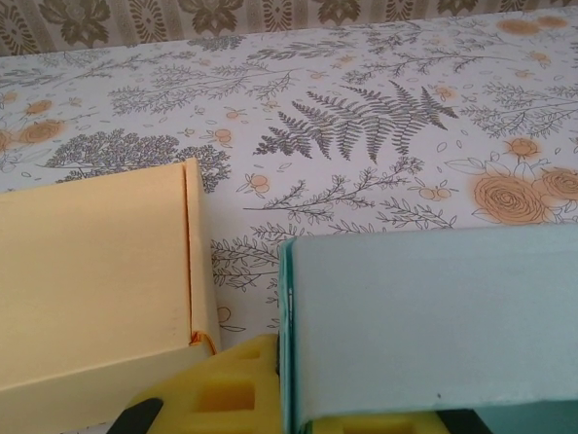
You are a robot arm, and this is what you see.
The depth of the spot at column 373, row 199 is 23.0cm.
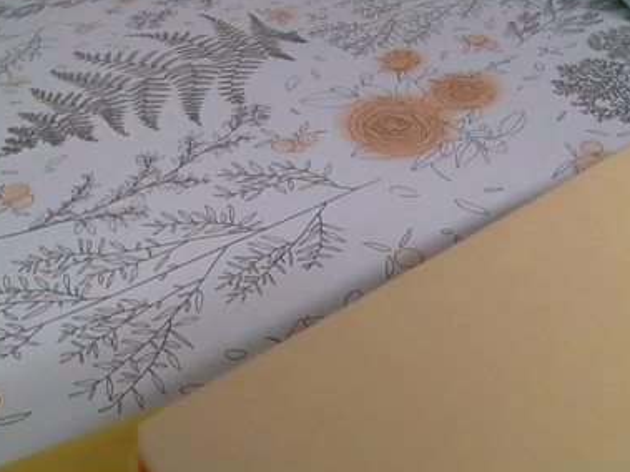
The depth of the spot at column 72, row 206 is 23.7cm.
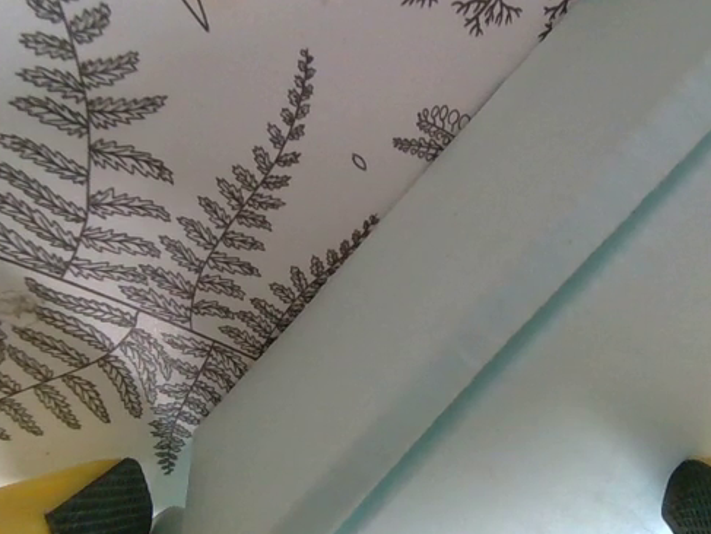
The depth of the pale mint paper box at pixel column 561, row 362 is 6.9cm.
